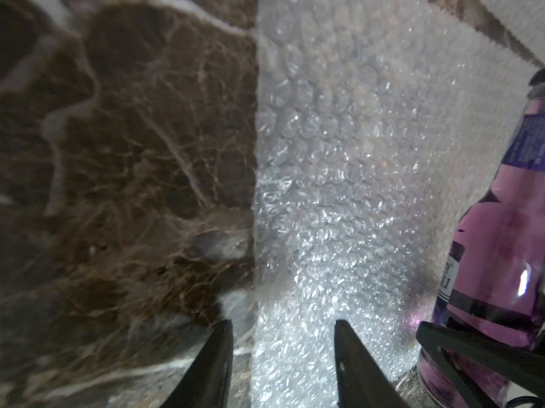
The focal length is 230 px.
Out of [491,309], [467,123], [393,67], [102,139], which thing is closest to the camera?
[102,139]

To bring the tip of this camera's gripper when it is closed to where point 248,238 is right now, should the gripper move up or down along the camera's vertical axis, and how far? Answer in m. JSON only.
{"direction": "up", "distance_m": 0.037}

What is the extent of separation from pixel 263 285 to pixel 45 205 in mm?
79

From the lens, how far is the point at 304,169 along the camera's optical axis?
10.0 centimetres

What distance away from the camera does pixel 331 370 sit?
0.508 ft

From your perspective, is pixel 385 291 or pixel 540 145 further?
pixel 385 291

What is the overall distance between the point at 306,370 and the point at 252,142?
0.133m

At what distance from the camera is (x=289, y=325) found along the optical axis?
0.122m

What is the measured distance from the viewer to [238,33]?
74 millimetres

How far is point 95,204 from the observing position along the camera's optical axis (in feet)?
0.224

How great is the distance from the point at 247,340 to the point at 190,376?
47 mm

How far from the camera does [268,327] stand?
0.377 feet

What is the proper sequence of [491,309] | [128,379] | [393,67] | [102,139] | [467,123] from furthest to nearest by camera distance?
[467,123], [491,309], [393,67], [128,379], [102,139]

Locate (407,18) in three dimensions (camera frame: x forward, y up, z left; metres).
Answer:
(0.106, 0.082, -0.064)

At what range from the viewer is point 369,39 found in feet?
0.323

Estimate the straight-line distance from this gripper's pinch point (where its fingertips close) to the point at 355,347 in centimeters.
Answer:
3.1

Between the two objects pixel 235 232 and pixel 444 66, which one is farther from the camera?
pixel 444 66

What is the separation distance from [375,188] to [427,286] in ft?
0.427

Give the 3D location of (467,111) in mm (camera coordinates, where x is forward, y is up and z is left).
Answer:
(152, 60, -135)

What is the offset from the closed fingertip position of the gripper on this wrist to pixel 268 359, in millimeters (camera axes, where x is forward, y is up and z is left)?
(26, -27, 6)

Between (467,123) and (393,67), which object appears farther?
(467,123)

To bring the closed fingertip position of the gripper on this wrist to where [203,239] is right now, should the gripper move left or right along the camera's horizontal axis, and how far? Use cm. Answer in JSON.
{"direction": "left", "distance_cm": 3.0}

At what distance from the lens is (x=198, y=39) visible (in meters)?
0.069

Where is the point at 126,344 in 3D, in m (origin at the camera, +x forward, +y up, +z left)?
(0.083, -0.047, 0.052)

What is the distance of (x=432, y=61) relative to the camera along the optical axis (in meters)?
0.122

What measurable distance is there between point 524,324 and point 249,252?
6.55 inches

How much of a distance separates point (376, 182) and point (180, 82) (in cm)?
10.5
